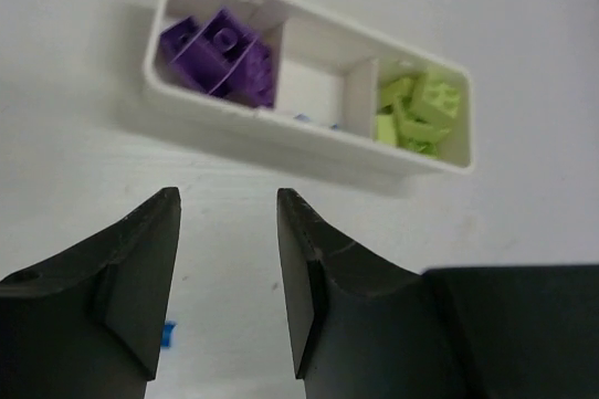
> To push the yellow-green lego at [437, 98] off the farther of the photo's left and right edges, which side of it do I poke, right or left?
right
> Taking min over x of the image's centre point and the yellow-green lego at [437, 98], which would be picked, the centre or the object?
the centre
